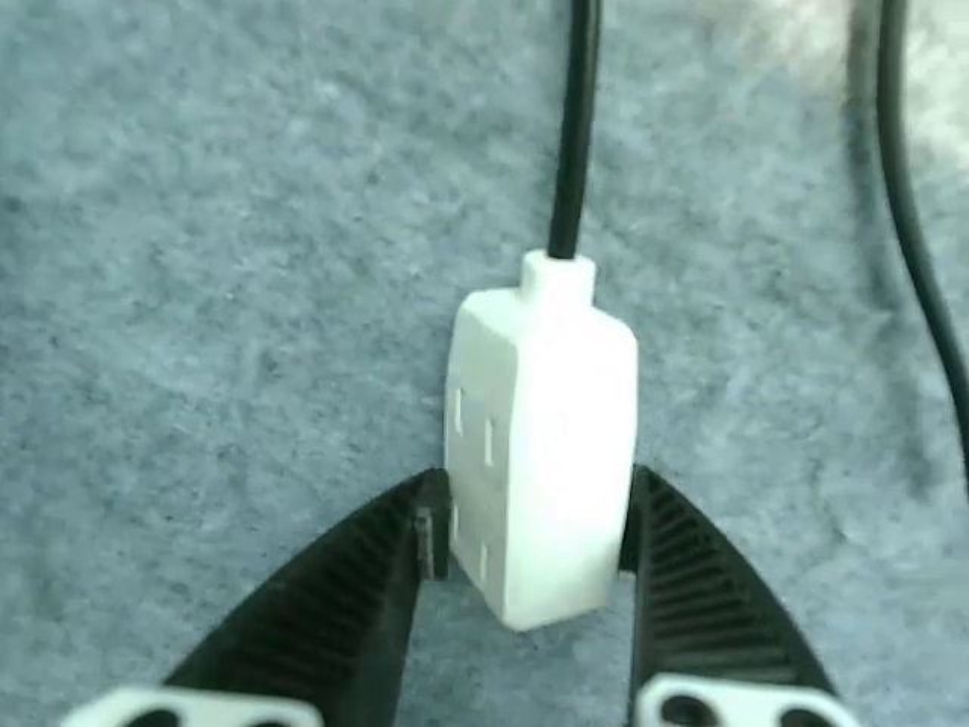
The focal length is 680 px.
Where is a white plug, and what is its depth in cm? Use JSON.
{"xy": [539, 409], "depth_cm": 9.9}
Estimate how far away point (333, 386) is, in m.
0.12
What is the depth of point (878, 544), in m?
0.14
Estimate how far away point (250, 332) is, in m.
0.12
